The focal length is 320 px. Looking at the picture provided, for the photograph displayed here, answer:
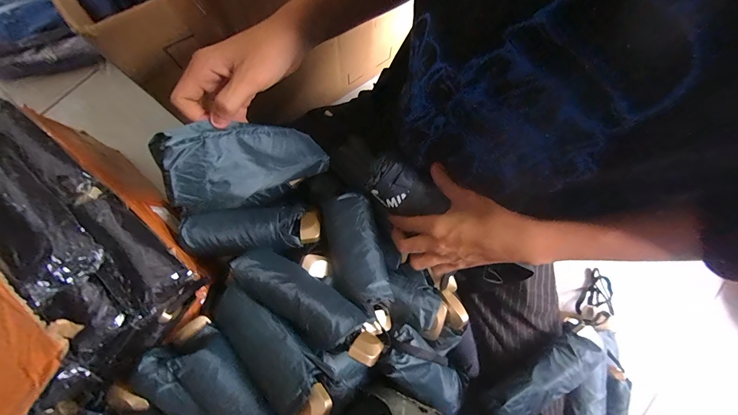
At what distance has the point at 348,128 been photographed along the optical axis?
494mm

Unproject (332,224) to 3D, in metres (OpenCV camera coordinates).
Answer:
(-0.046, 0.022, 0.414)

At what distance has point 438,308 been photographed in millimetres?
390

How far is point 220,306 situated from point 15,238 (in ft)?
0.687

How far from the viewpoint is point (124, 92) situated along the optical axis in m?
0.710

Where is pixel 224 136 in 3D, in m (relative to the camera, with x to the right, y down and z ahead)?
(-0.128, -0.063, 0.285)

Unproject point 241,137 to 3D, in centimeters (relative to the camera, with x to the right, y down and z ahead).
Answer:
(-11.8, -6.5, 29.7)

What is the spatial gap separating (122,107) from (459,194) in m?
0.776

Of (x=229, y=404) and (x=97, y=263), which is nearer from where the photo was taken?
(x=229, y=404)

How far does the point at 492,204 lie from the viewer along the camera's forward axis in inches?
13.13

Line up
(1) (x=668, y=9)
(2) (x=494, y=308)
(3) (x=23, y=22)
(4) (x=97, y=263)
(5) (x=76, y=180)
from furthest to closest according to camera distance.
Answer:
(3) (x=23, y=22) > (2) (x=494, y=308) > (5) (x=76, y=180) > (4) (x=97, y=263) > (1) (x=668, y=9)

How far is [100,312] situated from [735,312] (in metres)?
1.011

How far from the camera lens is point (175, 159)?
26.8 cm

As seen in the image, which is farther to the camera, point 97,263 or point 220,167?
point 97,263

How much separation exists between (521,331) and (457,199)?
0.811 ft

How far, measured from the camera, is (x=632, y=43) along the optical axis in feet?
1.005

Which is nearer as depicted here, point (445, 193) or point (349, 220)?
point (445, 193)

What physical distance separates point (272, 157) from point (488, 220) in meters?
0.225

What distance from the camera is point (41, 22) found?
575 millimetres

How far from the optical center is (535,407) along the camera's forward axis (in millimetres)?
410

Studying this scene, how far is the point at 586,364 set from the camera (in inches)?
16.53

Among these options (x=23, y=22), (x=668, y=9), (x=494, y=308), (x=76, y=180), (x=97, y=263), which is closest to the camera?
(x=668, y=9)

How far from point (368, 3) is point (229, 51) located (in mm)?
168
